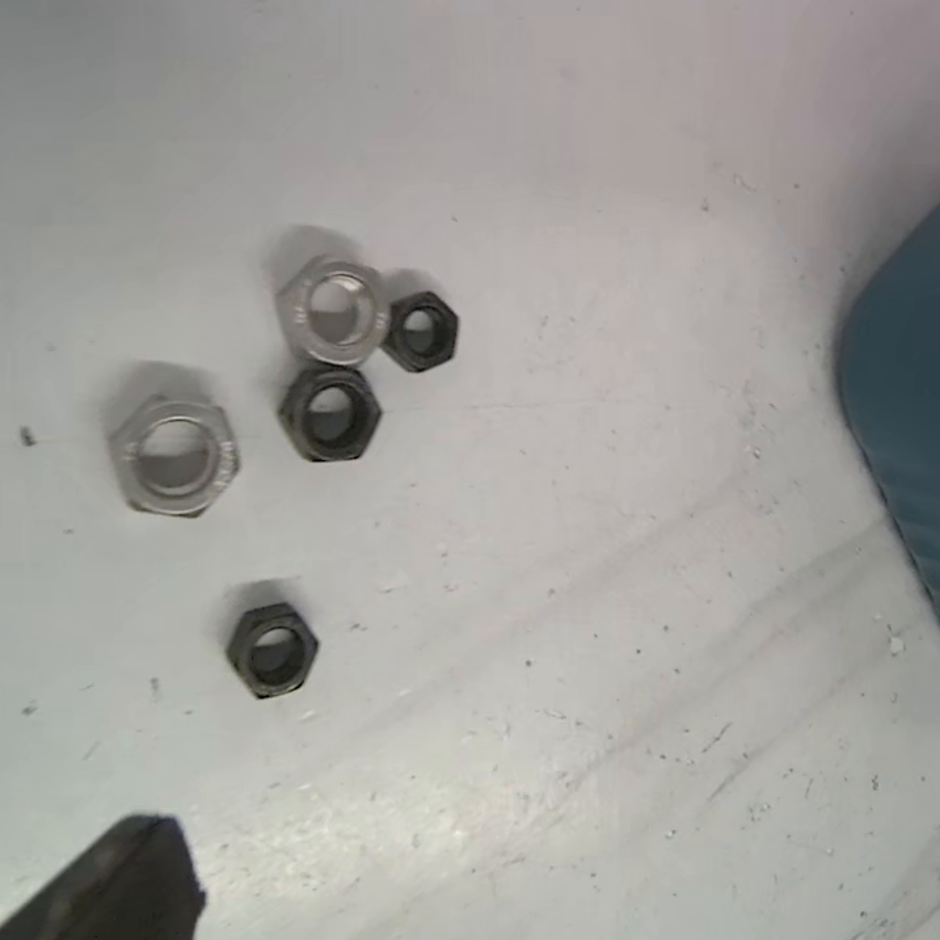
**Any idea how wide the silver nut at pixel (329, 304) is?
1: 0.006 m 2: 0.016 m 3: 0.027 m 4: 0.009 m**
3

